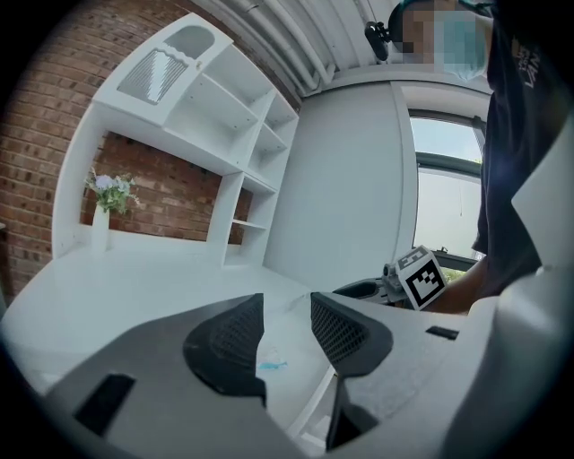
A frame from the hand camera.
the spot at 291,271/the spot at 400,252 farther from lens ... spot at 291,271
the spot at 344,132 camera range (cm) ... 102.3
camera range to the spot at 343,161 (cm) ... 100.2
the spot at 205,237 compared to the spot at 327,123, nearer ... spot at 205,237
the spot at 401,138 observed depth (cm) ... 76.2
